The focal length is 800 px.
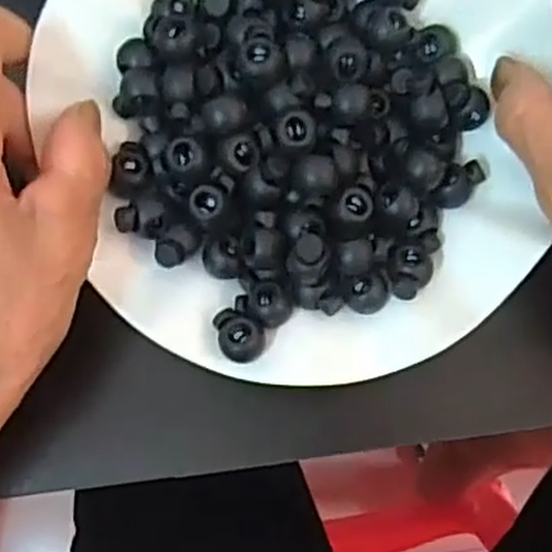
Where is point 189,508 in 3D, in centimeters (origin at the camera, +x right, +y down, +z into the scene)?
(-5.7, 15.4, 51.3)

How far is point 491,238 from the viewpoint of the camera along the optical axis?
0.28 m

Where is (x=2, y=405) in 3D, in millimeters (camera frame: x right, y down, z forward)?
(-82, 40, 240)

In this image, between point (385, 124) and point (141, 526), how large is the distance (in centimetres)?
32.3

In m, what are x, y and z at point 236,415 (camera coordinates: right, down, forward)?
(-0.017, 0.060, 0.336)

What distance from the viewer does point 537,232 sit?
0.909ft

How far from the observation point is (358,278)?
0.898 feet

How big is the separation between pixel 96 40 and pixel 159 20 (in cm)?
2.4

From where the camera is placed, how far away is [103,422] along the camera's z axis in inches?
12.32

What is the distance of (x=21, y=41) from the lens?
28.6cm

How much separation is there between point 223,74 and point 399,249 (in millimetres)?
83

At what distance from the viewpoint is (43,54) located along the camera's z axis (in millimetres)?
290

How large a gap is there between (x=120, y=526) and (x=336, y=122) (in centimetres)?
31.9

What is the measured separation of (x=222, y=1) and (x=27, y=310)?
0.422 feet

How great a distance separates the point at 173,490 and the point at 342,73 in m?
0.32

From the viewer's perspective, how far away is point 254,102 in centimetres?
27.8

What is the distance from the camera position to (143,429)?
32.3 cm

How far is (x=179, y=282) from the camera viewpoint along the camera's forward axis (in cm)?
28.2
